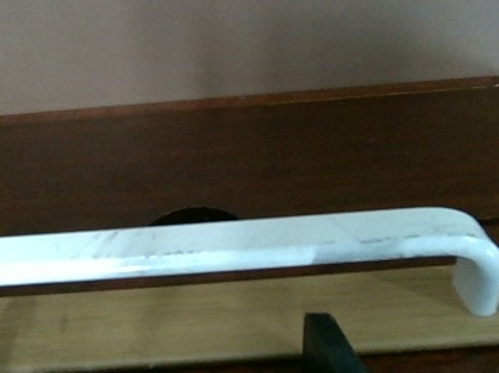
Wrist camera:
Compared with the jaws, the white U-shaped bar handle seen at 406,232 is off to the right.
